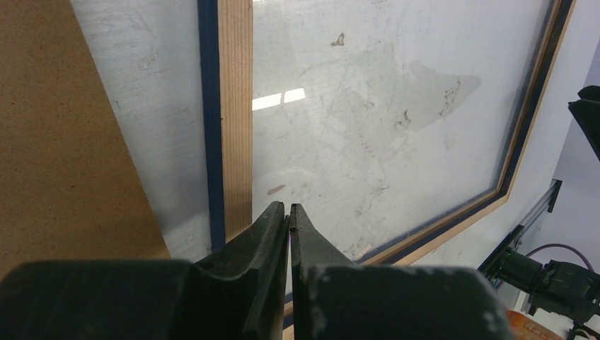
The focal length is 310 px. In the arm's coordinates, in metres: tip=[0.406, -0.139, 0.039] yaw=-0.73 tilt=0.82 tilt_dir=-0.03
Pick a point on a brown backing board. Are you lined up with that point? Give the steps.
Brown backing board: at (76, 212)
Where the gripper would land if it went straight down: (256, 188)
Error right in the image ≈ -0.081 m
Error up in the image ≈ 0.015 m, ignoring height (the point only appears below the landing spot because of the viewpoint)
Image right, in the arm's axes = (cos(yaw), sin(yaw)) = (cos(-0.73), sin(-0.73)) = (0.745, -0.667)
Image up, in the arm's axes = (-sin(yaw), cos(yaw)) = (0.667, 0.745)
Move = error right × image right + error up × image up = -0.081 × (0.745, -0.667) + 0.015 × (0.667, 0.745) = (-0.050, 0.065) m
Goal = tip + move = (0.406, -0.139) + (-0.050, 0.065) = (0.356, -0.074) m
Distance to move = √((-0.050)² + 0.065²) = 0.082 m
Lined up (within 0.02 m)? 0.082 ≥ 0.02, so no
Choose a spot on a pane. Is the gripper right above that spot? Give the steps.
Pane: at (390, 78)
Where the gripper would land if it went straight down: (256, 188)
Error right in the image ≈ 0.111 m
Error up in the image ≈ 0.053 m
Image right, in the arm's axes = (cos(yaw), sin(yaw)) = (cos(-0.73), sin(-0.73)) = (0.745, -0.667)
Image up, in the arm's axes = (-sin(yaw), cos(yaw)) = (0.667, 0.745)
Move = error right × image right + error up × image up = 0.111 × (0.745, -0.667) + 0.053 × (0.667, 0.745) = (0.118, -0.035) m
Goal = tip + move = (0.406, -0.139) + (0.118, -0.035) = (0.524, -0.174) m
Distance to move = √(0.118² + (-0.035)²) = 0.123 m
Lined up (within 0.02 m)? 0.123 ≥ 0.02, so no
